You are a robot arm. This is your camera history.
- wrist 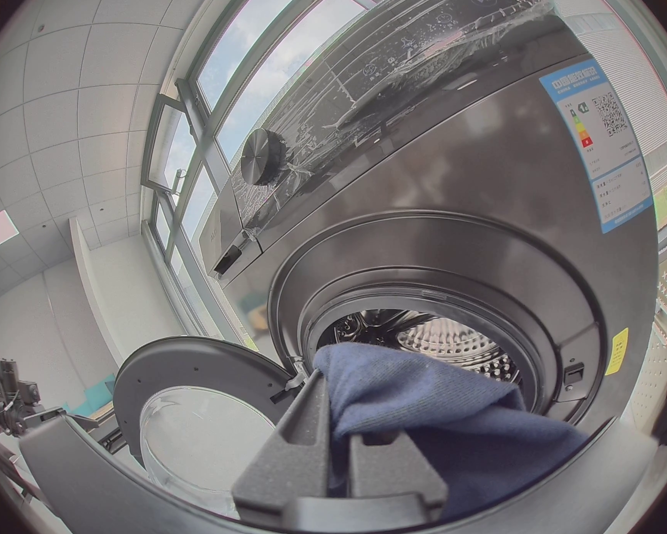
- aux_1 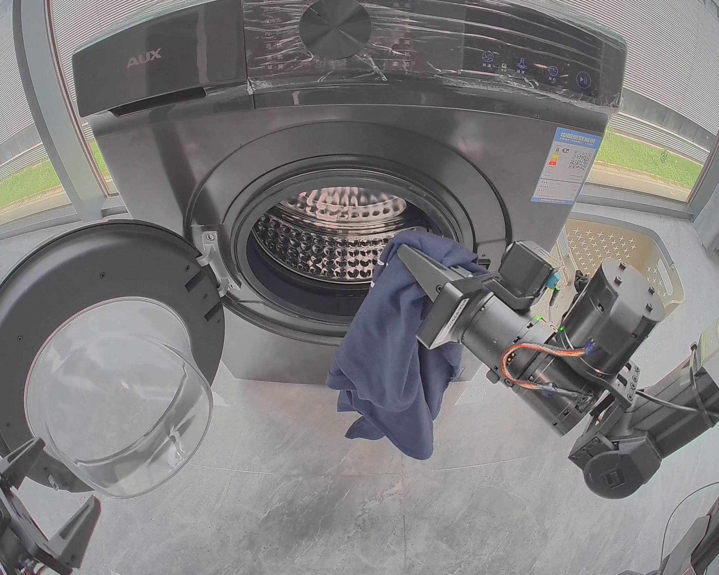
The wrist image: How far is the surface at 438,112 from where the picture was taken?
100 mm

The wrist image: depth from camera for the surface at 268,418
295 mm

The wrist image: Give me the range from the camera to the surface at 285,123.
163 mm

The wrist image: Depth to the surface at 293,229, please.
205 mm

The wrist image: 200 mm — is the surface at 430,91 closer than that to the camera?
yes

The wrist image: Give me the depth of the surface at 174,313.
2931 mm

